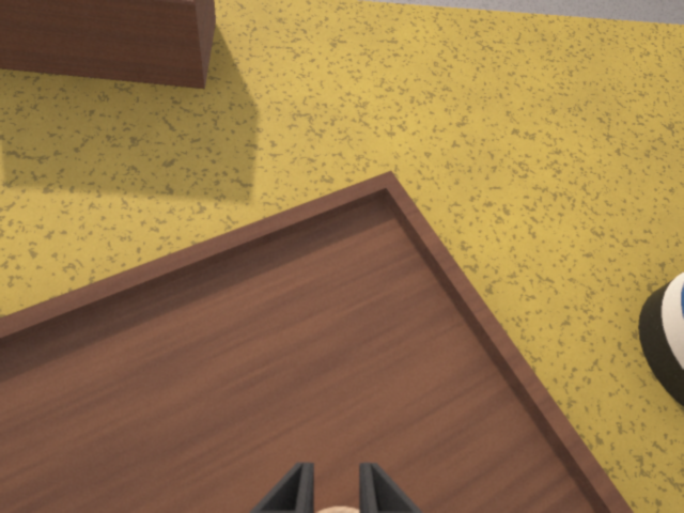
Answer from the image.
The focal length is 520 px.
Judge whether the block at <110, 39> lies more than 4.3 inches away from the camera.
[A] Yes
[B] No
[A] Yes
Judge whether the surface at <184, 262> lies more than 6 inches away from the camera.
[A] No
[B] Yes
[B] Yes
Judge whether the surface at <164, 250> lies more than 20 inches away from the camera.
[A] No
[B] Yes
[A] No
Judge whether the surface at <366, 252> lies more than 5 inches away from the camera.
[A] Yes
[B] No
[A] Yes
